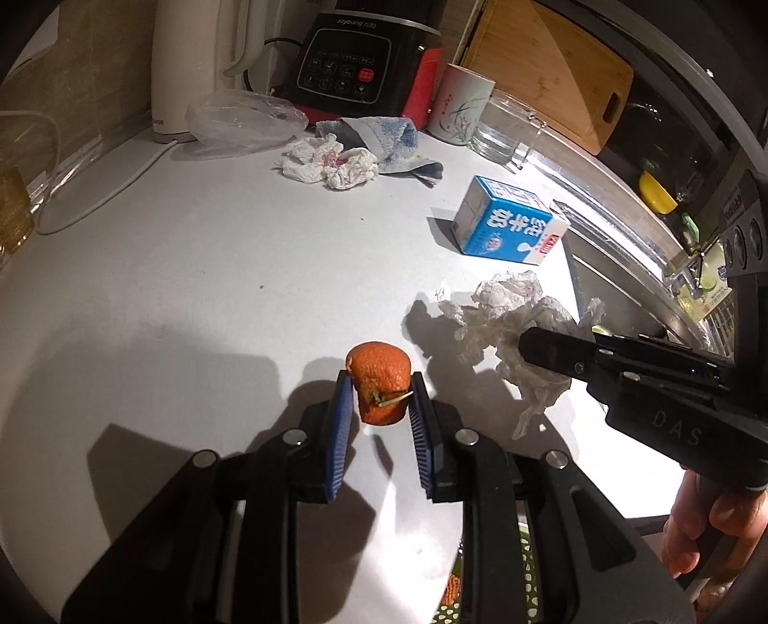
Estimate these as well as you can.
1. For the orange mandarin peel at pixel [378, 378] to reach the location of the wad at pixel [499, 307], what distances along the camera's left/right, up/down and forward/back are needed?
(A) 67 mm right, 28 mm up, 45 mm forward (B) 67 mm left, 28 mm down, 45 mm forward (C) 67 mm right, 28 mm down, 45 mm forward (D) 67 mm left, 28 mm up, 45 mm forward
(A)
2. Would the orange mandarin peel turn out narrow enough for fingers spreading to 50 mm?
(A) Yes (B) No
(A)
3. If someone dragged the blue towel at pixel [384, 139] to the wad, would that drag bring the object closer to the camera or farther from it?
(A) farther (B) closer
(B)
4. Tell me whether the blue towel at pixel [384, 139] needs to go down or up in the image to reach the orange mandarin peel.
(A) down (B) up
(A)
